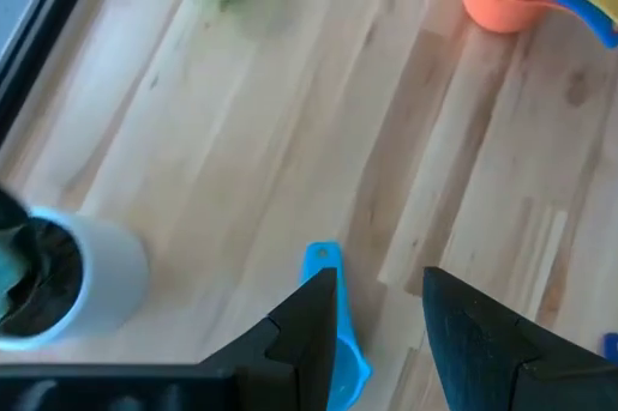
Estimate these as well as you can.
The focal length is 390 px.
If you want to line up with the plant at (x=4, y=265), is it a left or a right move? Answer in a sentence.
Relative to the end effector, the plant at (x=4, y=265) falls on the left.
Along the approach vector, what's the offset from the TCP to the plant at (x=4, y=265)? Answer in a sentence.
Along the gripper's pointing direction, the plant at (x=4, y=265) lies ahead of the fingertips by 0.084 m.
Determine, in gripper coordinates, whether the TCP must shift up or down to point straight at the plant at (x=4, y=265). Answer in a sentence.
In gripper coordinates, the vertical direction toward the plant at (x=4, y=265) is down.
